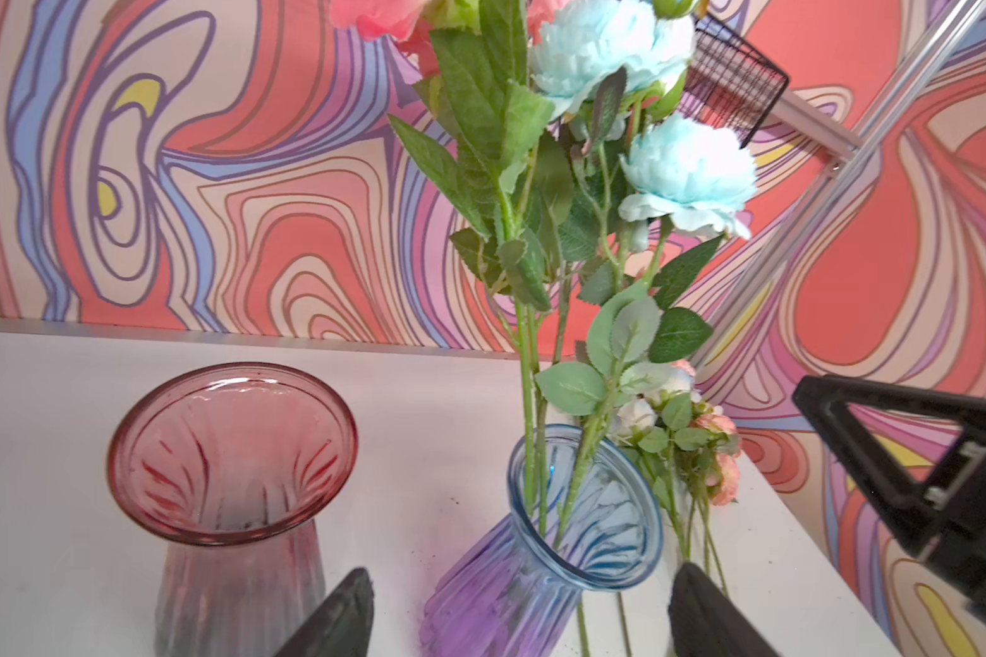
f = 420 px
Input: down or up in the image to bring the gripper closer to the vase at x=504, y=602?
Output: down
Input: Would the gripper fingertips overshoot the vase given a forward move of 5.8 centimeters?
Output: no
